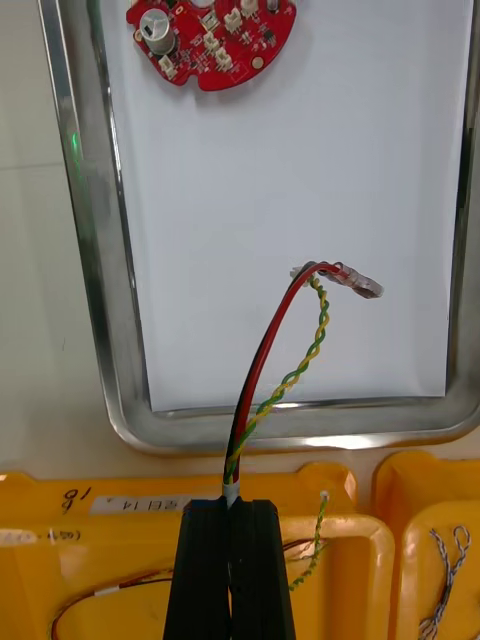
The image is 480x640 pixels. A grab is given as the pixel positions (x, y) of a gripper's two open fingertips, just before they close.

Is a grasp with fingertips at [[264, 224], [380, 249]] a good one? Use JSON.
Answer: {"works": false, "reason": "misses"}

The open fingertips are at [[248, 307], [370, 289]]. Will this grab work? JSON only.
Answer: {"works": true}

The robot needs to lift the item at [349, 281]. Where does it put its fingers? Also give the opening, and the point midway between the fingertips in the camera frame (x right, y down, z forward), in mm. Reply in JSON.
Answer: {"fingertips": [[232, 295], [407, 298]], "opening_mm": 84, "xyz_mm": [43, -11, 190]}

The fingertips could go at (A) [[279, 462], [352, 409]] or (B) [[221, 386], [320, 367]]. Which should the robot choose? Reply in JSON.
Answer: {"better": "B", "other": "misses"}

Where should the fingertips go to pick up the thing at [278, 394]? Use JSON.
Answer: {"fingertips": [[259, 421], [295, 352]]}

